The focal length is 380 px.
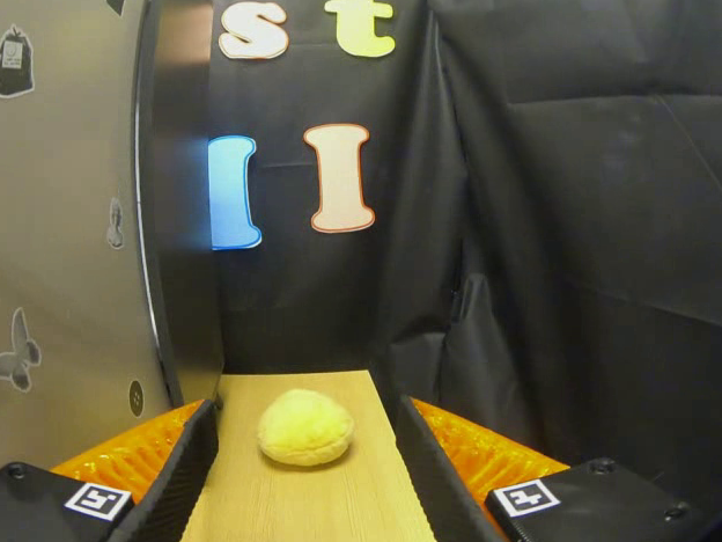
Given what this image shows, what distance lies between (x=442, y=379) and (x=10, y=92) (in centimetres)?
103.2

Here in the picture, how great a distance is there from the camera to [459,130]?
85.8 cm

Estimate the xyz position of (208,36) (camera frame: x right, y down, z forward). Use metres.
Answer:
(-0.263, -0.489, 0.512)

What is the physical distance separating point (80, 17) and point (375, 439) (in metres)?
0.746

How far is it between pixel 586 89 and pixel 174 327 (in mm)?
759

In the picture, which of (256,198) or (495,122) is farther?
(256,198)

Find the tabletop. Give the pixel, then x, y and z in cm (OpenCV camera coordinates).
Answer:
[292, 532], at (-7.3, 40.0, 37.8)

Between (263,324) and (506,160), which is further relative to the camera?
(263,324)

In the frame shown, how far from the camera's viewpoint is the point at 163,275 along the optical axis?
1.158 ft

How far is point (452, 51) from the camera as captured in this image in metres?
0.787

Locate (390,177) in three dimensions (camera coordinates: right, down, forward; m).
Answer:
(0.078, -0.262, 0.903)

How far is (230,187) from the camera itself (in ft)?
2.586

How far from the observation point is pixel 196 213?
0.506 m

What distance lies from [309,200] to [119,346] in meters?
0.660

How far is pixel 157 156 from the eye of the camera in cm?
32.3

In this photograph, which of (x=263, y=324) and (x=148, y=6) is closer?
(x=148, y=6)

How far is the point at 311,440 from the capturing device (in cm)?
50.3

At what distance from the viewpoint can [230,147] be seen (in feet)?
2.533
